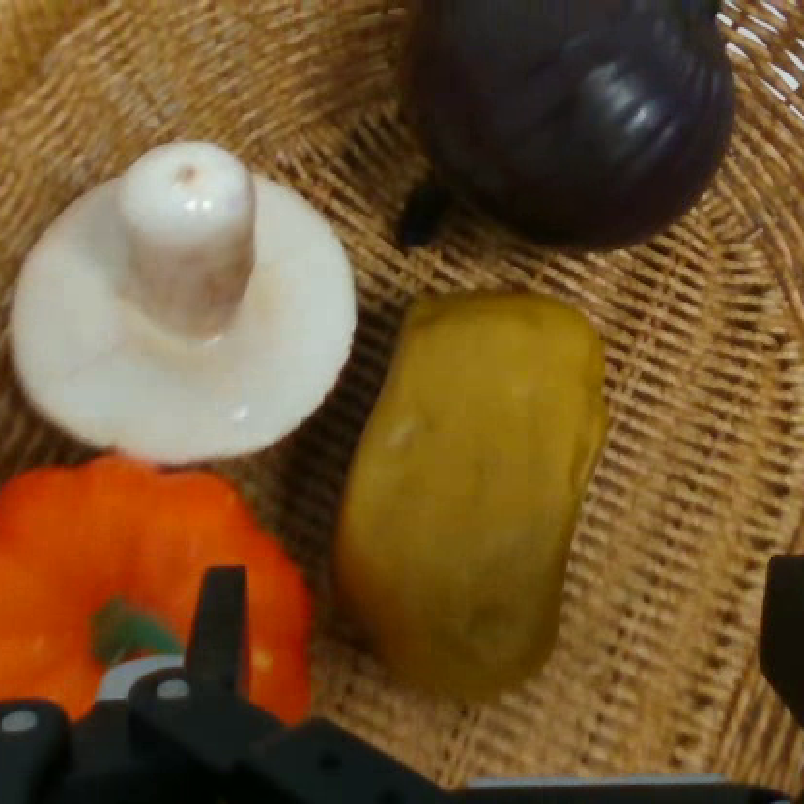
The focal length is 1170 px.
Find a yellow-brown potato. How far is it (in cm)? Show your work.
Position in the image: (478, 484)
Opposite edges: (419, 690), (515, 292)
Apparent size = sqrt((515 - 419)**2 + (690 - 292)**2) = 409 px
True size ~ 9.1 cm
Distance = focal length * true size / apparent size = 1170 * 9.1 / 409 = 26.0 cm
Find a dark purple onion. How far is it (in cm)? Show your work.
Position in the image: (571, 107)
Opposite edges: (416, 124), (731, 124)
Apparent size = 731 - 416 = 315 px
True size ~ 6.9 cm
Distance = focal length * true size / apparent size = 1170 * 6.9 / 315 = 25.6 cm
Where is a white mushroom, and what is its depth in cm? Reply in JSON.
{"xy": [188, 312], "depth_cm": 24.9}
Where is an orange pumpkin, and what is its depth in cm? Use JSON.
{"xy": [109, 607], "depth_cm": 22.8}
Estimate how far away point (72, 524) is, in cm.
24.0
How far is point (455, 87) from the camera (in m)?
0.254
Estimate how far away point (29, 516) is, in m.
0.242
